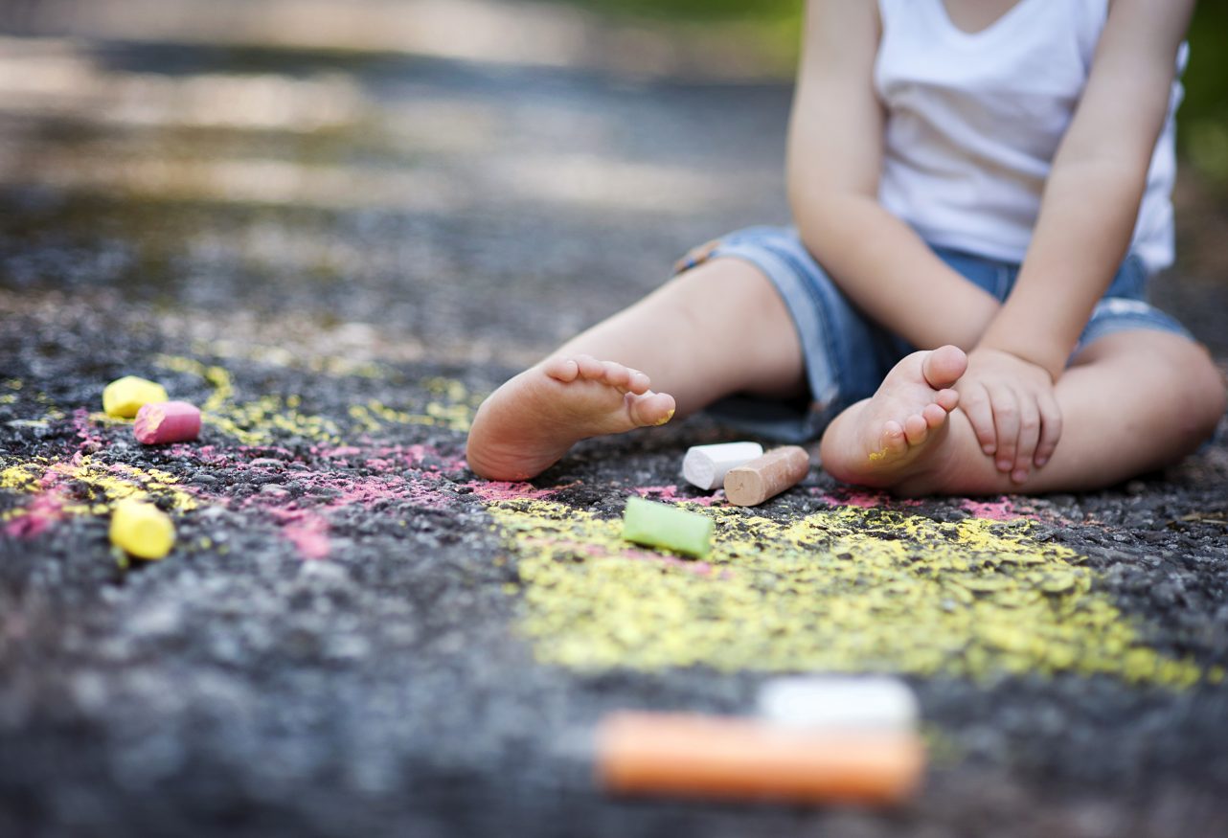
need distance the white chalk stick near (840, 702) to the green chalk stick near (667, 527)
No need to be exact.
Just about 173 mm.
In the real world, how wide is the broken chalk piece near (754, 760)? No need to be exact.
I'd say 28 mm.
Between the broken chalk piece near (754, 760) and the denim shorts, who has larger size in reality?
The denim shorts, I'd say.
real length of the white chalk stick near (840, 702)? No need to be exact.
close to 59 mm
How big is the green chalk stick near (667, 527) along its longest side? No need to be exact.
Best guess, 43 mm.
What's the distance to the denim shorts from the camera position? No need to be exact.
It's about 1046 mm away.
